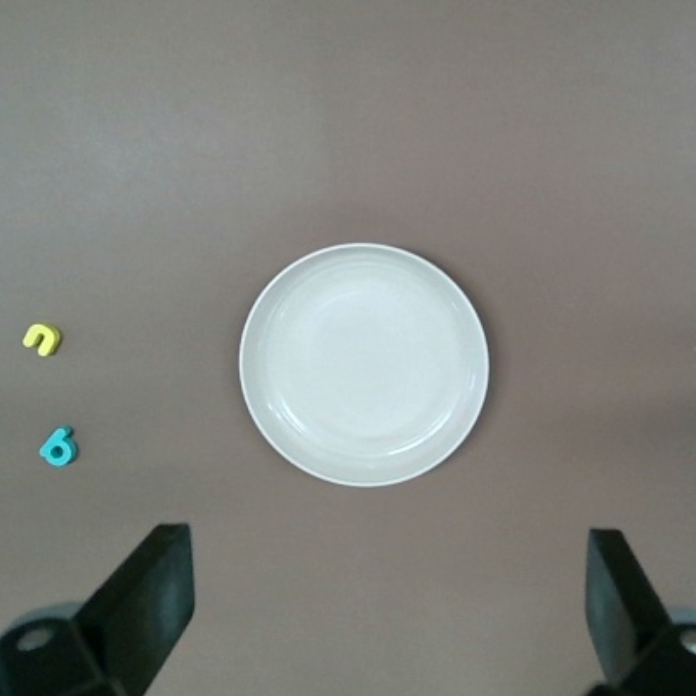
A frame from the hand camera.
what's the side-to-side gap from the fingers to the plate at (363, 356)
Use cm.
left 4.8

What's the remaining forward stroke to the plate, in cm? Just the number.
39.1

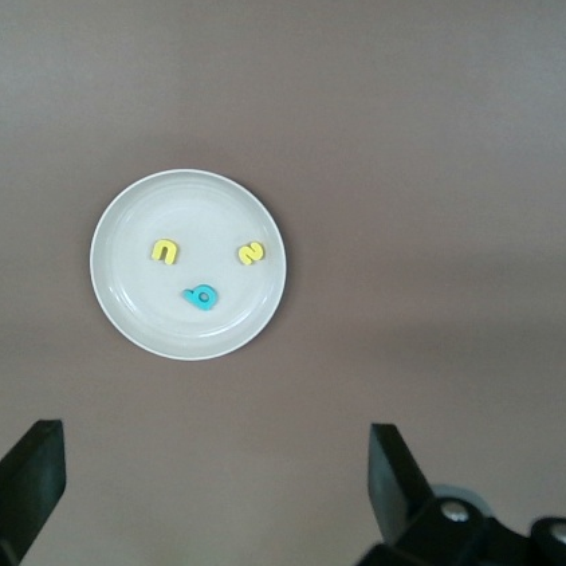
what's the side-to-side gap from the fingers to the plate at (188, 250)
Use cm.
left 5.6

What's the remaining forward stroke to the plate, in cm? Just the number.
38.4

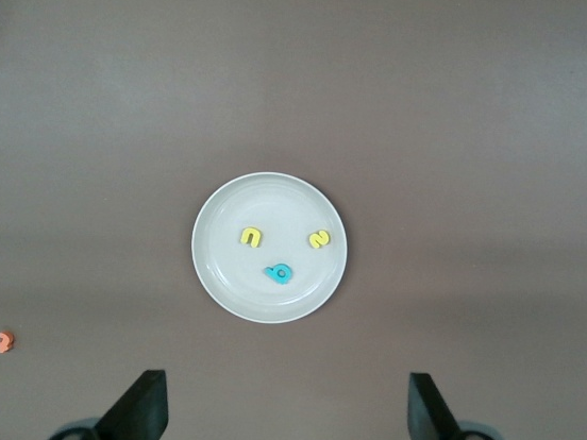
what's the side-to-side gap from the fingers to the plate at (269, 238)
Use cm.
left 5.0

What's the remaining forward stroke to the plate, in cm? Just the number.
38.5

